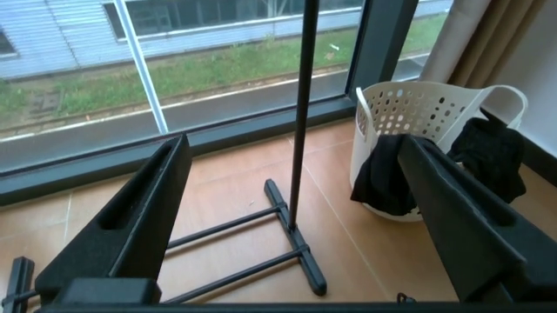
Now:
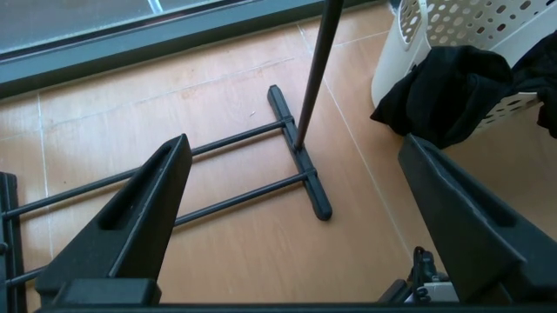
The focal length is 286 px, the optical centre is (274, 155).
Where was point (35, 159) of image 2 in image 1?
[56, 246]
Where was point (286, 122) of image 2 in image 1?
[280, 207]
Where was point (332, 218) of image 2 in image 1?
[327, 292]
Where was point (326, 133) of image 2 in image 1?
[316, 216]
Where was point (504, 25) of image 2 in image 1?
[439, 127]
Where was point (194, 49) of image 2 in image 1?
[204, 155]
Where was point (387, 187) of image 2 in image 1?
[375, 261]
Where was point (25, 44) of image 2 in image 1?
[70, 155]
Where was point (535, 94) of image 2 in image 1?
[461, 163]
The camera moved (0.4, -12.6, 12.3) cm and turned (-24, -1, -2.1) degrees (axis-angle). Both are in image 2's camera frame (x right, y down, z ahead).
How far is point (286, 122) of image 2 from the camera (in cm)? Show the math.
In image 1: (280, 207)
Lens distortion: small
Corrected for the turn = (280, 207) rotated by (24, 1, 2.1) degrees = (285, 86)
Parallax in y = 86 − 122 = -36 px
Pixels from centre = 86 − 155 = -69 px
Depth = (focal length × move down − pixels from centre × move ahead) ÷ parallax = (286 × (-12.6) − (-69) × 12.3) ÷ (-36) = (-3603.6 − (-848.7)) ÷ (-36) = -2754.9 ÷ (-36) = 76.5 cm
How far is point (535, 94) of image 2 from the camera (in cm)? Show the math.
In image 1: (461, 163)
Lens distortion: small
Corrected for the turn = (461, 163) rotated by (24, 1, 2.1) degrees = (485, 44)
Parallax in x = 485 − 535 = -50 px
Pixels from centre = 485 − 274 = 211 px
Depth = (focal length × move right − pixels from centre × move ahead) ÷ parallax = (286 × 0.4 − 211 × 12.3) ÷ (-50) = (114.4 − 2595.3) ÷ (-50) = -2480.9 ÷ (-50) = 49.6 cm
